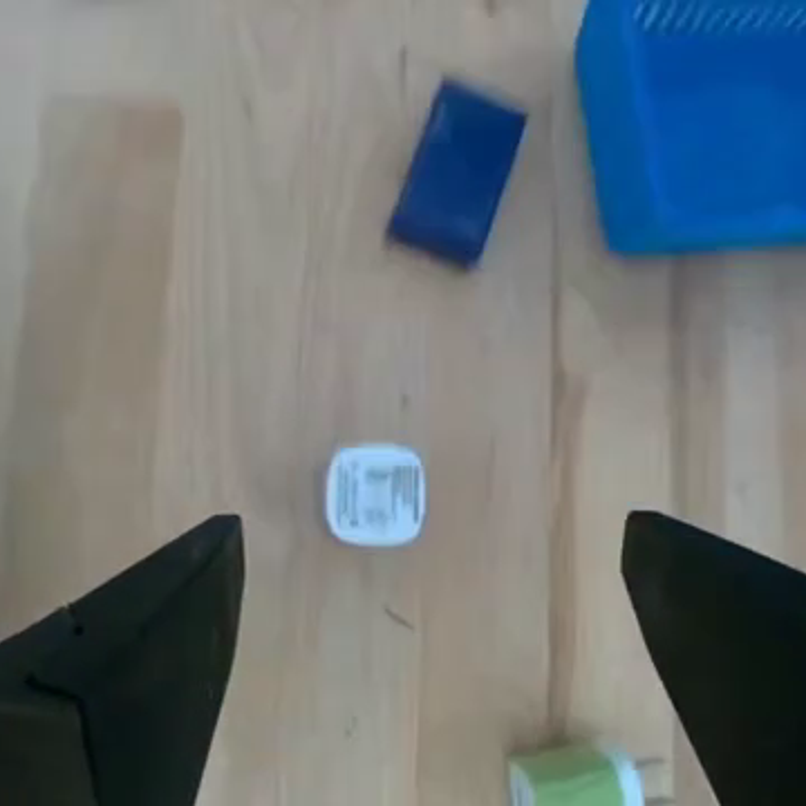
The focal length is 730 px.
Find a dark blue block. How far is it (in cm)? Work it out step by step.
Location: (444, 211)
Edge pixels: (430, 251), (485, 99)
Size in pixels = √((485 - 430)² + (251 - 99)²) = 162 px
True size ≈ 6.0 cm
Distance = focal length × true size / size in pixels = 730 × 6.0 / 162 = 27.0 cm
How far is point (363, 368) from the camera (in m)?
0.261
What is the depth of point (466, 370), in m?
0.267
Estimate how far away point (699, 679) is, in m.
0.087
